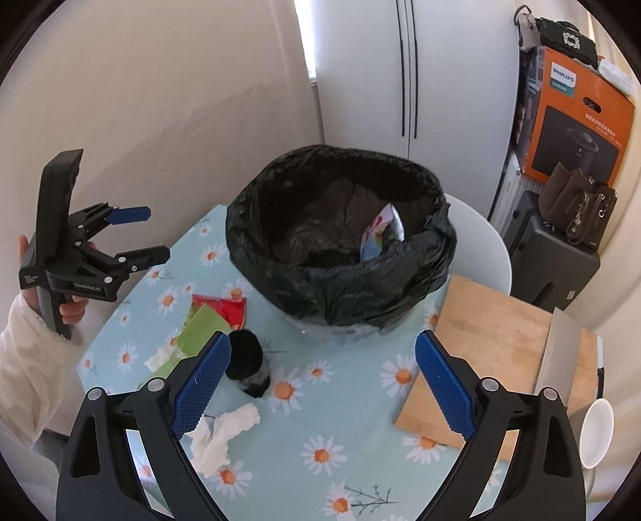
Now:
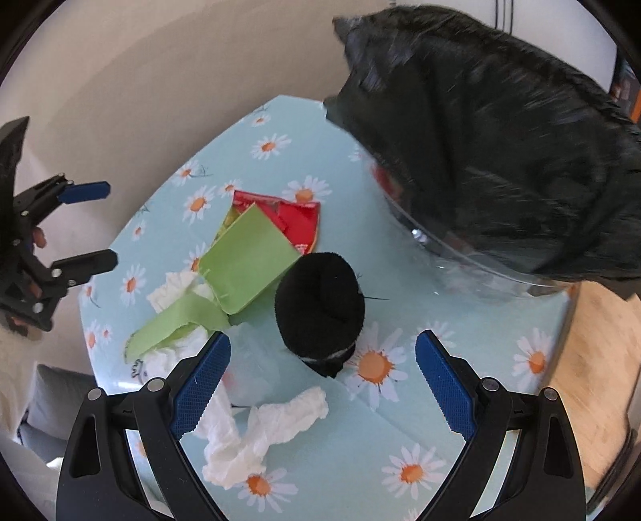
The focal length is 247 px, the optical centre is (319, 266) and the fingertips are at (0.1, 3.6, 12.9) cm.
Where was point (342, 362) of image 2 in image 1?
[264, 389]
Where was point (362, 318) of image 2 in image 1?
[273, 363]
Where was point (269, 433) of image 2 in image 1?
[226, 428]
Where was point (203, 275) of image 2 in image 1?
[179, 347]
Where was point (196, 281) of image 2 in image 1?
[176, 351]
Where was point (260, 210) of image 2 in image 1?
[209, 305]
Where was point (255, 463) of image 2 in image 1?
[222, 455]
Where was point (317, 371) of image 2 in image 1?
[251, 394]
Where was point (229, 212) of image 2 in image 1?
[190, 308]
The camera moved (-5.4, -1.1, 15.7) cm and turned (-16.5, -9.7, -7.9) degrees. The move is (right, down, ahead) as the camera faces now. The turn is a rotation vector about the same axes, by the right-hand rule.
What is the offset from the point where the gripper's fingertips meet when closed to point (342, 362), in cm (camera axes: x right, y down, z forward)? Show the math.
Match in image 1: (264, 389)
Lens distortion: too large to triangulate
Estimated depth: about 18.4 cm
Right of the camera: about 1.8 cm
Down from the camera: about 7.6 cm
Offset = (right, down, depth) - fingertips = (1.8, 7.6, 18.4) - (0.1, 3.6, 12.9) = (1.7, 4.0, 5.5) cm
Between the fingers? no
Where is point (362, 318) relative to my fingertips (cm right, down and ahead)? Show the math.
Match in image 1: (273, 363)
Lens distortion: too large to triangulate
Estimated depth: about 14.3 cm
Right of the camera = (x - centre x) * depth / focal length = (362 - 319) * 14.3 / 247 = 2.5 cm
Down from the camera = (y - centre y) * depth / focal length = (318 - 266) * 14.3 / 247 = 3.0 cm
Offset = (right, down, depth) - fingertips = (2.5, 3.0, 14.3) - (0.1, 3.6, 12.9) = (2.4, -0.6, 1.4) cm
Between the fingers? maybe
